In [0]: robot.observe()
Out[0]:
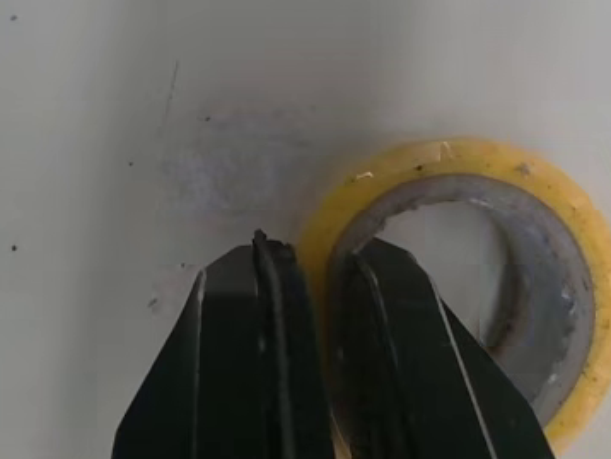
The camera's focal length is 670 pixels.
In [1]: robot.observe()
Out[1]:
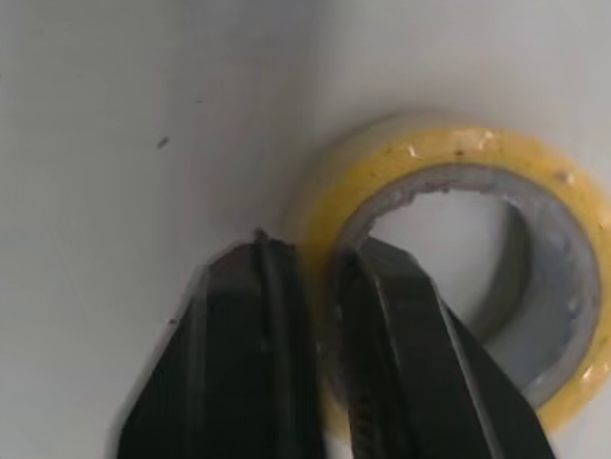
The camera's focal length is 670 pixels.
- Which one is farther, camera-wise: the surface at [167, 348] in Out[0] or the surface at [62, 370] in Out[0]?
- the surface at [62, 370] in Out[0]
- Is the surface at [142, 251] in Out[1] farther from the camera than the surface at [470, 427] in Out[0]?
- yep
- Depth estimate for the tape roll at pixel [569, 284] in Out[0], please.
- 9.7 cm
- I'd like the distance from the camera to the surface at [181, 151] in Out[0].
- 10.3 cm
